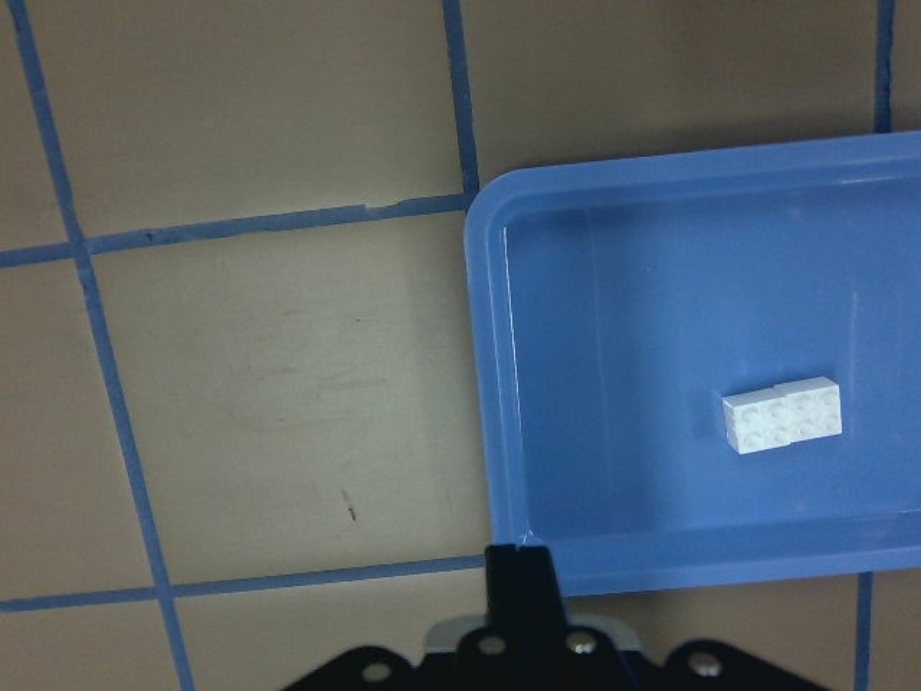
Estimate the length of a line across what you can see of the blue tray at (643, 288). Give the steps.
Real size ≈ 26.5 cm
Edge pixels: (689, 155), (727, 582)
Size in the image = √((727 − 689)² + (582 − 155)²) = 429 px
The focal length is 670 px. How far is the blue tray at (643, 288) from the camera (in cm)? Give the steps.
Distance from the camera = focal length × real size ÷ size in the image = 670 × 26.5 ÷ 429 = 41.4 cm
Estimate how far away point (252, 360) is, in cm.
42.0
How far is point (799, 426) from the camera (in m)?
0.405
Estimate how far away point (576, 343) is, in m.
0.415
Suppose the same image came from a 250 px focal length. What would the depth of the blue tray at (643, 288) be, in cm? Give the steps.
Distance from the camera = focal length × real size ÷ size in the image = 250 × 26.5 ÷ 429 = 15.4 cm
